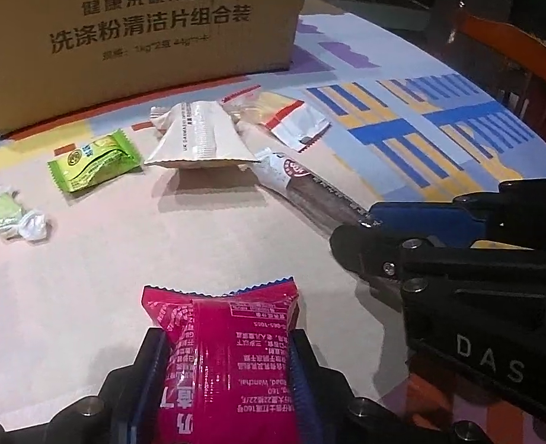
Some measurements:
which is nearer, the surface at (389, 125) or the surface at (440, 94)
surface at (389, 125)
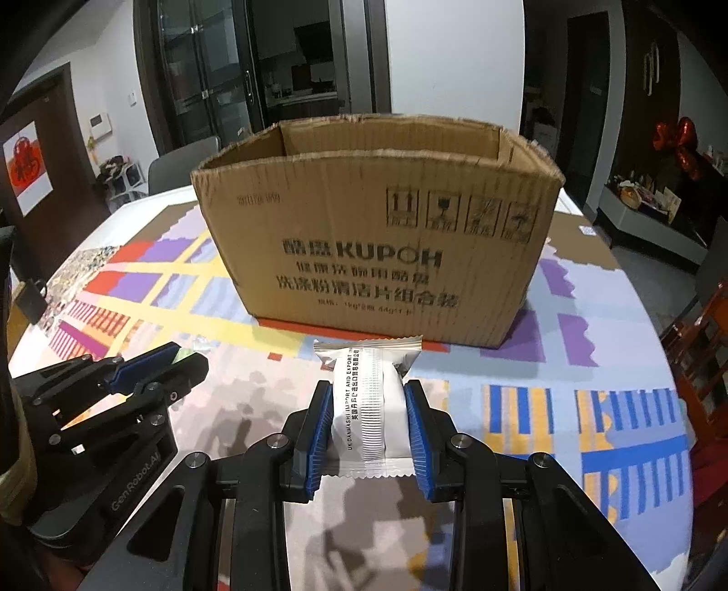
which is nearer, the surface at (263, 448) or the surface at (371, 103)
surface at (263, 448)
